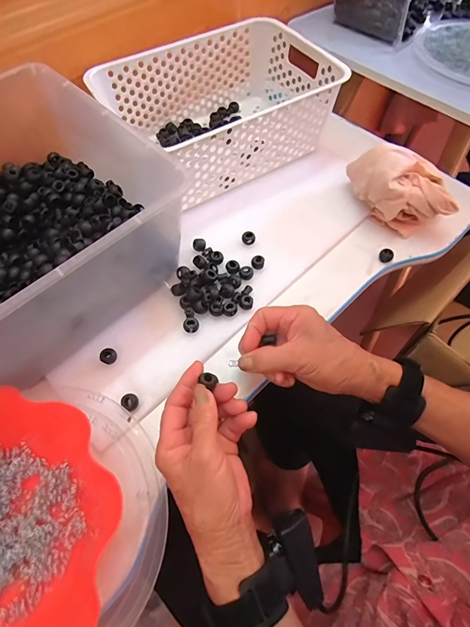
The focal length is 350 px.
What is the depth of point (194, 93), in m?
0.46
